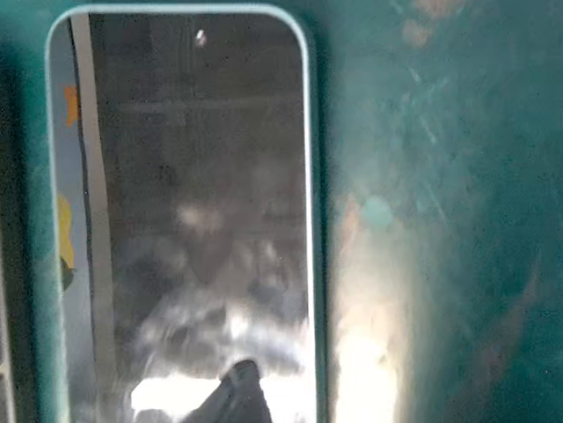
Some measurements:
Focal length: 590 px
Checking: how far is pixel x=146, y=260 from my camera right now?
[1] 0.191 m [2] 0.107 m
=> 1
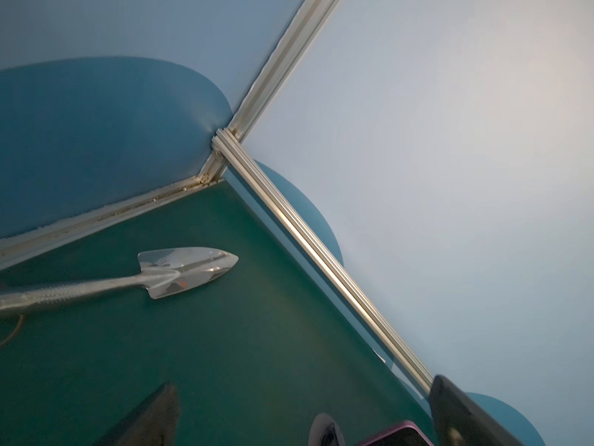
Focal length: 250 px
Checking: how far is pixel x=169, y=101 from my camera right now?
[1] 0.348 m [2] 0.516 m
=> 1
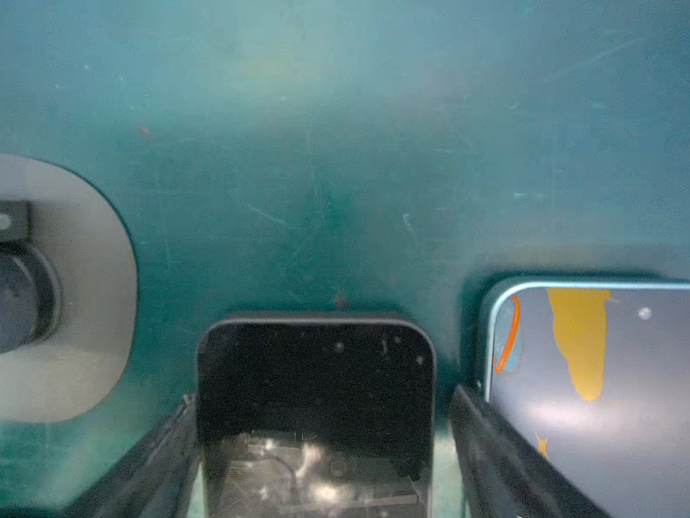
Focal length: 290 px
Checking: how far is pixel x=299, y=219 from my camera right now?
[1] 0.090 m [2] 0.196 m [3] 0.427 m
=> 1
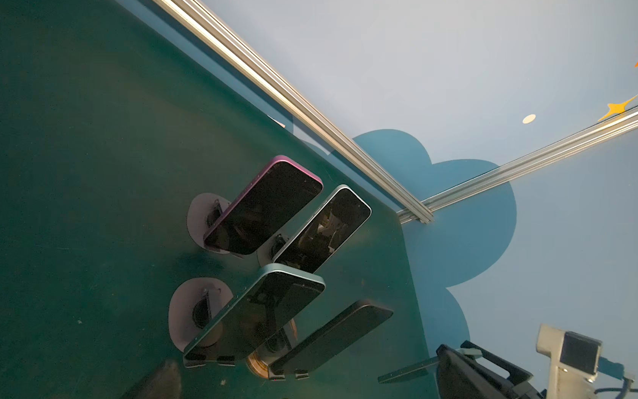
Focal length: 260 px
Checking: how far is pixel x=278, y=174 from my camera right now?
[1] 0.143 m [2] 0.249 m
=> 2
